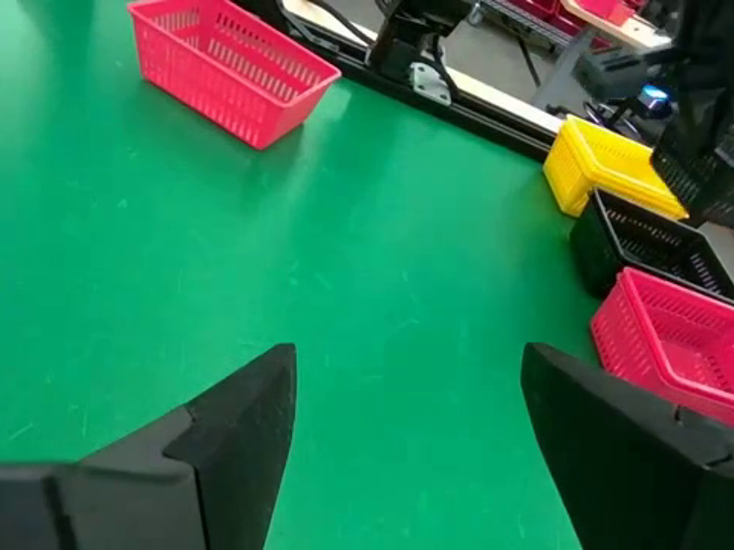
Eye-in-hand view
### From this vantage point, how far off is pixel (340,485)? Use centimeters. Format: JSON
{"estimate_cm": 25.7}

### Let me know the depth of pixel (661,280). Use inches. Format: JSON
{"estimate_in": 16.6}

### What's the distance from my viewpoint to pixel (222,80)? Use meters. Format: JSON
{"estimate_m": 0.375}

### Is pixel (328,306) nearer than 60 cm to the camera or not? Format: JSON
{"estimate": true}

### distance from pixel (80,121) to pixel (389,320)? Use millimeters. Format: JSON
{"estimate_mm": 264}

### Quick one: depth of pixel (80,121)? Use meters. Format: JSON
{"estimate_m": 0.352}

